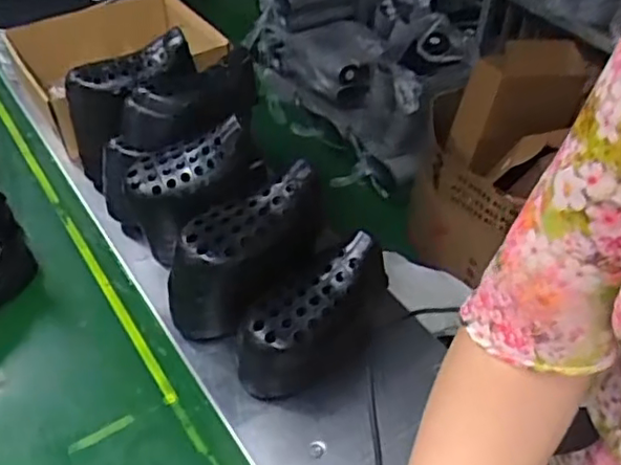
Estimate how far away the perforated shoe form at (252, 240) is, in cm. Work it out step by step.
Edge pixels: (315, 173), (173, 323)
Physical size ~ 20.5 cm
Apparent size = sqrt((315 - 173)**2 + (323 - 173)**2) = 207 px
Focal length ~ 650 px
Depth = focal length * physical size / apparent size = 650 * 20.5 / 207 = 64.4 cm
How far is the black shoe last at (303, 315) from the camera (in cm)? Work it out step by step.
Edge pixels: (239, 378), (383, 262)
Physical size ~ 17.8 cm
Apparent size = sqrt((383 - 239)**2 + (378 - 262)**2) = 185 px
Depth = focal length * physical size / apparent size = 650 * 17.8 / 185 = 62.5 cm
